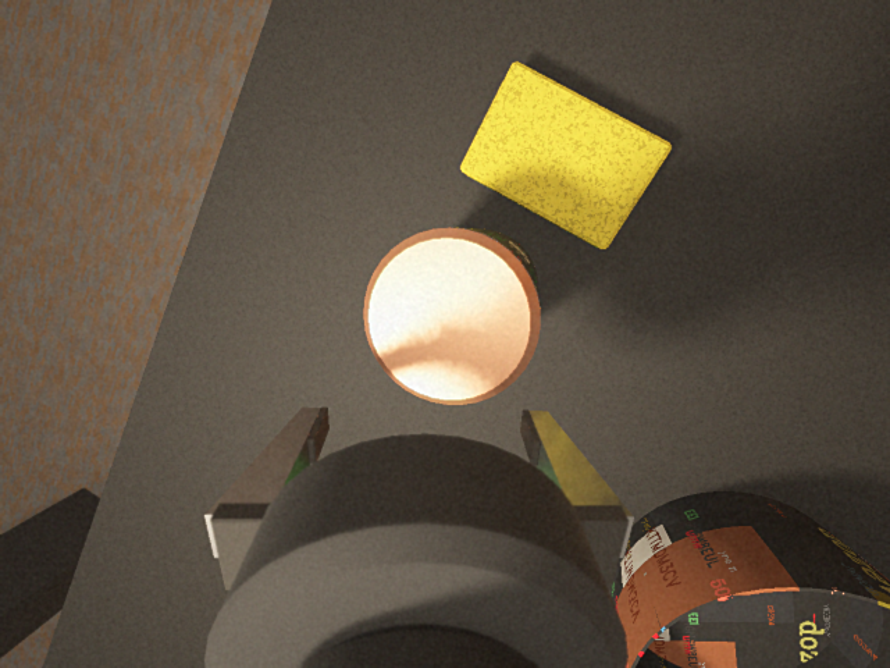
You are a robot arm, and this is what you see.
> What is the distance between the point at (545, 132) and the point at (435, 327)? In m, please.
0.128 m
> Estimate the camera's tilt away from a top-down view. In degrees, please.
18°
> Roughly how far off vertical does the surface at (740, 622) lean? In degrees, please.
90°
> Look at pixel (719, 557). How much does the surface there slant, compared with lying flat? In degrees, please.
87°
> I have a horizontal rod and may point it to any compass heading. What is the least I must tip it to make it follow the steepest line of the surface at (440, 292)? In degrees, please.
0°
